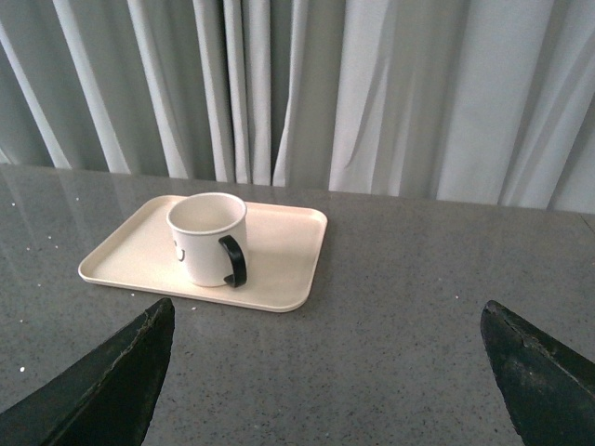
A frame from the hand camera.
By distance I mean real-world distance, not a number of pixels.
### What distance separates the spot at pixel (100,109) from the spot at pixel (19,271)?
0.338 m.

### What distance separates the spot at pixel (136,332) from the spot at pixel (240,58)?
0.580 m.

### What distance separates the spot at pixel (125,316) from the spot at pixel (370,258)?
0.317 m.

### Camera distance of the spot at pixel (136,332)?
0.081 m.

### Need depth of the spot at pixel (370,258) from the camera.
0.511 m.

### Need depth of the spot at pixel (100,109) from the camera.
0.681 m.

### What distance separates the spot at pixel (19,271) from the camera?
0.492 m.

